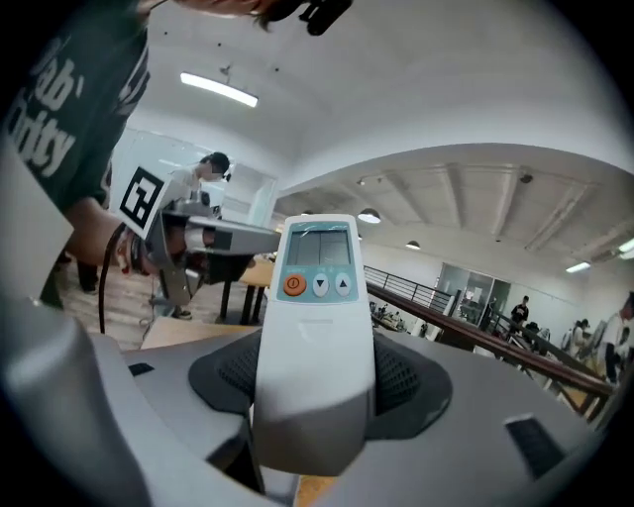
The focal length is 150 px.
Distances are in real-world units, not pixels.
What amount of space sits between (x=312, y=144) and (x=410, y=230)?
551.5 cm

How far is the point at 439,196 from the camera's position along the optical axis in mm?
3439

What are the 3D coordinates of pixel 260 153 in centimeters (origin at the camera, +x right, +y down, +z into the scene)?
(-122.4, -211.7, 272.3)

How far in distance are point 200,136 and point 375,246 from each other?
24.898 ft

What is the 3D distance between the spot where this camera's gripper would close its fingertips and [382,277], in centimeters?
720.9

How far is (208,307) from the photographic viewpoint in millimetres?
1533

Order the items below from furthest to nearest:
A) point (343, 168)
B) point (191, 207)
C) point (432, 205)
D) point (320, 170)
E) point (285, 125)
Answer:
point (432, 205) > point (285, 125) > point (320, 170) > point (343, 168) > point (191, 207)

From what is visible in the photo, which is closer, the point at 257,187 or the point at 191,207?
the point at 191,207

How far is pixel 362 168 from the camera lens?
1495 millimetres

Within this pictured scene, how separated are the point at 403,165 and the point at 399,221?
5.41 m

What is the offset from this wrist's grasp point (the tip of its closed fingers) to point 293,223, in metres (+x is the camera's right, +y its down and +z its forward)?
(-0.009, -0.073, -0.008)

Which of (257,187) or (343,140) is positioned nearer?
(343,140)

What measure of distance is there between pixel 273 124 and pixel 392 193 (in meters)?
3.63

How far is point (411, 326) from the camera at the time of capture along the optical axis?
18.036 ft

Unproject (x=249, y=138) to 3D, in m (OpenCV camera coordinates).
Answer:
(-1.438, -2.424, 2.519)

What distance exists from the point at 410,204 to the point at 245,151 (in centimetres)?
481.4

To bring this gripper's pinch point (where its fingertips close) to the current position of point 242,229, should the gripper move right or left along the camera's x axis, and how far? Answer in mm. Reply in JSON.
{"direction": "left", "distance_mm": 71}

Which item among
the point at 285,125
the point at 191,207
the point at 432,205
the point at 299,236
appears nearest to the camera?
the point at 299,236

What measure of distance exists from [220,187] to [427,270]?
720.8cm

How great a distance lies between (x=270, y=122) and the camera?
8.462 ft

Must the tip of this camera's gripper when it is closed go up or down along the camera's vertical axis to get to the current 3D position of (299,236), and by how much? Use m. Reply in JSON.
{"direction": "up", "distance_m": 0.064}

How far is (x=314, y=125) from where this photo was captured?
2564 mm

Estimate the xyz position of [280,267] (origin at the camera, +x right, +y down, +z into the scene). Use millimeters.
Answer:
(-21, 8, 82)

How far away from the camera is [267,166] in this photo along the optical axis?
2871mm

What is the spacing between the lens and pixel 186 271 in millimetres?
136

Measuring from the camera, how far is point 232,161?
250.4cm

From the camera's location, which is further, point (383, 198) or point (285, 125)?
point (383, 198)
